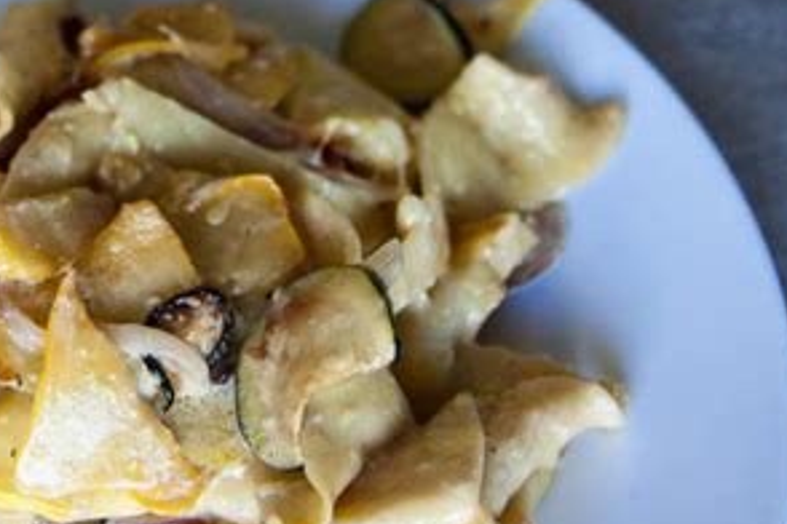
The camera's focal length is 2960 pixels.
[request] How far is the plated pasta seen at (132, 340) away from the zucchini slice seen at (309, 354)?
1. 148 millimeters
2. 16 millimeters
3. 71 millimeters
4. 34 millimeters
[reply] 4
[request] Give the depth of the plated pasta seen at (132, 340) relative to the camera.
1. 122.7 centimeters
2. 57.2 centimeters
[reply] 2
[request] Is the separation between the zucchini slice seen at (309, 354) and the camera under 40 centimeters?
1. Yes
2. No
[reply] 2
